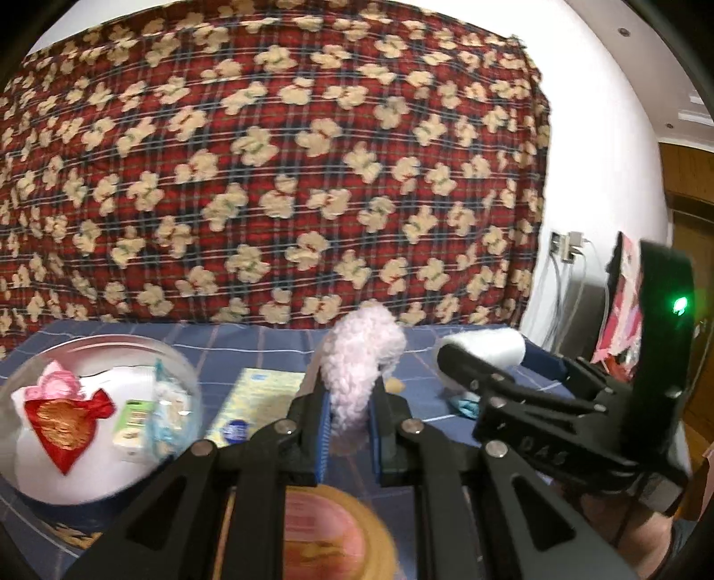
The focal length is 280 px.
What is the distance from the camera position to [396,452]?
70 mm

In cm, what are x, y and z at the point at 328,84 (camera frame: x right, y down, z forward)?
(-3.8, -40.4, 37.9)

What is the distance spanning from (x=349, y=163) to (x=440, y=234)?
24.8cm

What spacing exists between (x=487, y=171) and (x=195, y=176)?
0.607 metres

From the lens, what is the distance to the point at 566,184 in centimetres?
63.5

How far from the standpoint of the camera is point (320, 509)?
0.131 meters

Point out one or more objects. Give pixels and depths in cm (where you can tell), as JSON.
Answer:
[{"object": "red pouch", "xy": [67, 424]}, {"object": "yellow-green packet", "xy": [263, 397], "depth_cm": 23.1}, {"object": "clear bowl", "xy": [179, 357]}]

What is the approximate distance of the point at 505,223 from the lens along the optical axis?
1.963 ft

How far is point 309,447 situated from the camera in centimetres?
7.1

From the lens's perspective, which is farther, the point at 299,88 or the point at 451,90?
the point at 451,90

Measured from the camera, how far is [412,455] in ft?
0.226

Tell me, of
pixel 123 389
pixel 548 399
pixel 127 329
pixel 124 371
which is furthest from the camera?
pixel 127 329

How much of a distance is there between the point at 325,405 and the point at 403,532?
6.50 inches

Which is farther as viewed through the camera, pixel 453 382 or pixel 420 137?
pixel 420 137

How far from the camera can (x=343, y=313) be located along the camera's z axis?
562 millimetres

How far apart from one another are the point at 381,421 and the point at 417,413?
0.865 feet

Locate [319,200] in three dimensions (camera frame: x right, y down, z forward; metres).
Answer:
(-0.052, -0.185, 0.457)

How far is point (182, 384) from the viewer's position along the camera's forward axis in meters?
0.225
